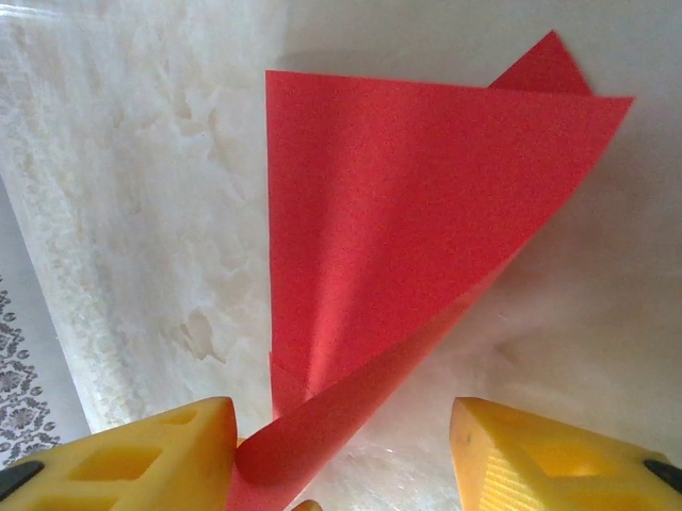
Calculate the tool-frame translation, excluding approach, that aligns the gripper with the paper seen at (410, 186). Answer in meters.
right by 0.015 meters, then up by 0.047 meters
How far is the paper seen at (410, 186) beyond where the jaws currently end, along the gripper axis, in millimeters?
~22 millimeters
